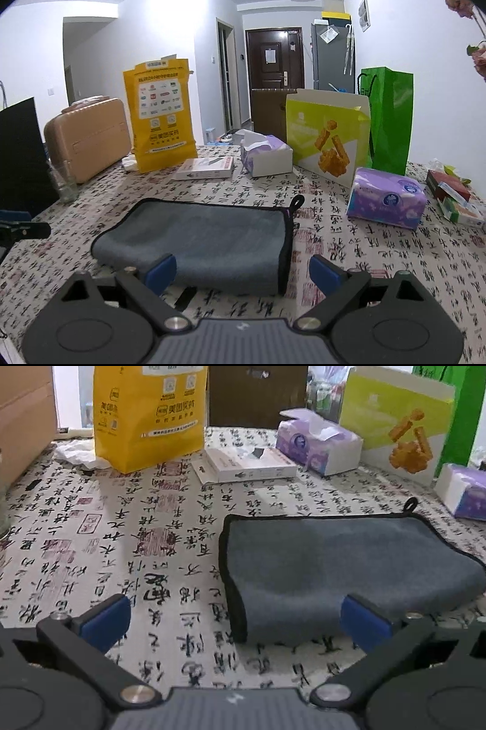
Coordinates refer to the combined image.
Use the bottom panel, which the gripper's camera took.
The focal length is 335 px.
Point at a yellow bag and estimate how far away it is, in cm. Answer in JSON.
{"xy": [154, 378], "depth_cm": 43.9}
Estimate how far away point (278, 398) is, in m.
1.241
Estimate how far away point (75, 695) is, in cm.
5.3
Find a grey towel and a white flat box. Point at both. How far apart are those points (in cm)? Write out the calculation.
Grey towel: at (342, 566), depth ≈ 32.8 cm
White flat box: at (248, 470), depth ≈ 50.2 cm
Difference in the image plane ≈ 15.1 cm
Depth difference = 50.2 − 32.8 = 17.4 cm
Straight-line distance = √(difference in the image plane² + depth difference²) = √(15.1² + 17.4²) = 23.0 cm
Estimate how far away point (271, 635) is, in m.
0.250
